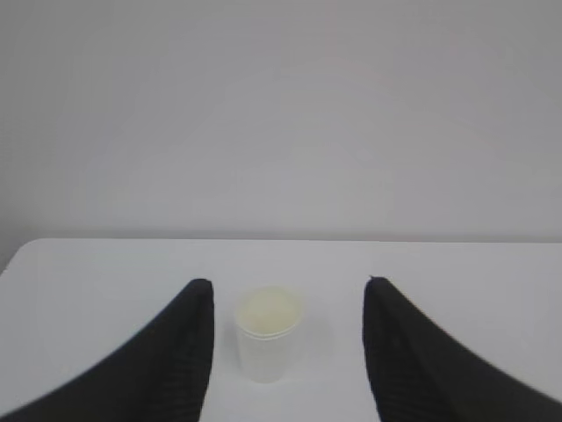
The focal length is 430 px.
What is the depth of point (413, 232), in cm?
74.1
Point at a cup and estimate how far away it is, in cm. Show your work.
Location: (268, 316)
Opposite edges: (269, 287), (269, 381)
Span in pixels = 381 − 287 = 94 px
Actual span ≈ 9.9 cm
Depth = focal length × actual span / span in pixels = 430 × 9.9 / 94 = 45.3 cm
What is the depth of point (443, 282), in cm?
63.8
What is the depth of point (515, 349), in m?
0.542
